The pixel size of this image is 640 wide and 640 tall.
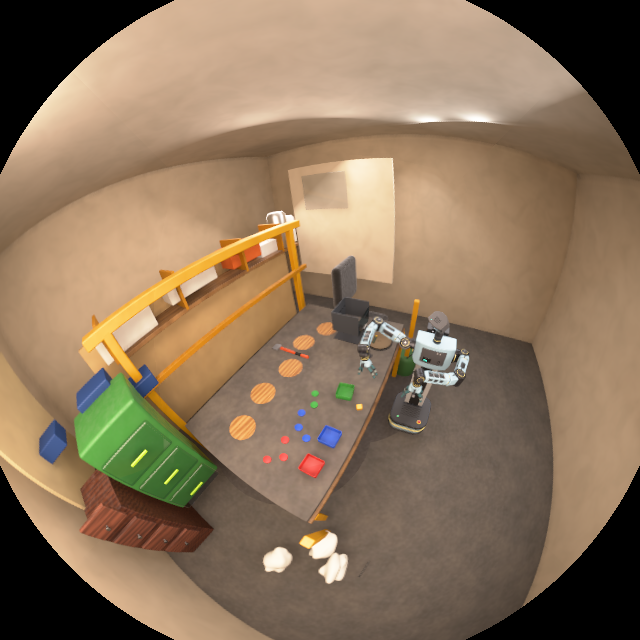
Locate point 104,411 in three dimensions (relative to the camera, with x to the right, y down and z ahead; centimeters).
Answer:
(-130.2, 55.3, 71.1)

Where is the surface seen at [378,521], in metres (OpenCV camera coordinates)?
(0.545, 1.878, 1.282)

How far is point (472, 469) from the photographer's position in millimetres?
1452

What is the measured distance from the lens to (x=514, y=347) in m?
2.663

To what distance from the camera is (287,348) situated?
218.6cm

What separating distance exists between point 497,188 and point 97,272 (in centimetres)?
543.0

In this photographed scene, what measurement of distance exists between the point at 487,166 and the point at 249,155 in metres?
3.894

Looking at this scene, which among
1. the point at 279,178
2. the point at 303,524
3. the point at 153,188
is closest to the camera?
the point at 303,524

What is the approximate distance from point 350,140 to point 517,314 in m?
4.109

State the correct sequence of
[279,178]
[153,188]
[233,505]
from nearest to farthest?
[233,505]
[153,188]
[279,178]

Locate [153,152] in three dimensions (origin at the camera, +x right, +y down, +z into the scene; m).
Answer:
(-1.699, -1.709, 1.182)

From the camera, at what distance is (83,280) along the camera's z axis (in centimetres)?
134.4

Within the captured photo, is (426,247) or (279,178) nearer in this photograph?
(426,247)

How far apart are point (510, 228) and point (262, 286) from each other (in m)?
3.843

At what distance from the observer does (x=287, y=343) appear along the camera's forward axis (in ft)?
7.387

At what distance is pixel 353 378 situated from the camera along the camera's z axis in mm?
1776

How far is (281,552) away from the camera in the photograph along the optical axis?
3.099 feet

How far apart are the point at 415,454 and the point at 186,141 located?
13.478 ft

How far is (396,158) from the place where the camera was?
7.890ft

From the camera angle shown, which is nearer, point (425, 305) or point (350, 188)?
point (350, 188)

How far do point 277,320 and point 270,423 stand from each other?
199.8 cm

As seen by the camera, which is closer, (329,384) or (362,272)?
(329,384)

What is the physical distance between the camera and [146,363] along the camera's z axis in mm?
1549
